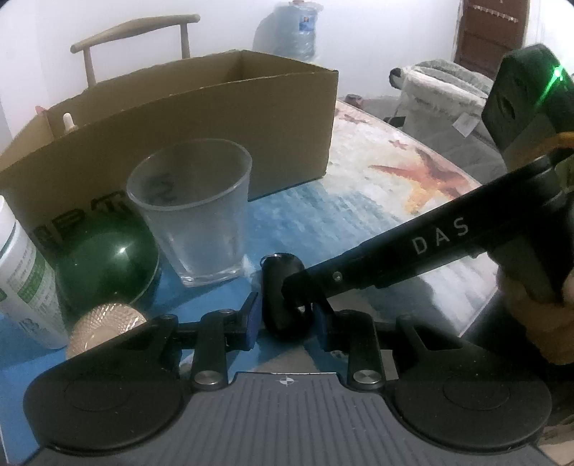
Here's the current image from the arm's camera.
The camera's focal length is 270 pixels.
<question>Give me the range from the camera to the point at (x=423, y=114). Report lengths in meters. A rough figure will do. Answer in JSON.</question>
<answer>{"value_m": 0.61}</answer>
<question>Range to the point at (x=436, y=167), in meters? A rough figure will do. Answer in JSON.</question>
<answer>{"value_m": 0.31}</answer>
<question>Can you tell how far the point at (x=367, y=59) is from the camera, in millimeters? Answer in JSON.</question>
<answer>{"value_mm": 1707}</answer>
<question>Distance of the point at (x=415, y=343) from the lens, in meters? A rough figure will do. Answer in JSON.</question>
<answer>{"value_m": 0.07}</answer>
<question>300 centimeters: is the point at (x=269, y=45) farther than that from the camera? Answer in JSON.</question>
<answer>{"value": false}</answer>
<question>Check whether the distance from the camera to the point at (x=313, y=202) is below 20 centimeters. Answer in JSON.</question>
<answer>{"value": false}</answer>
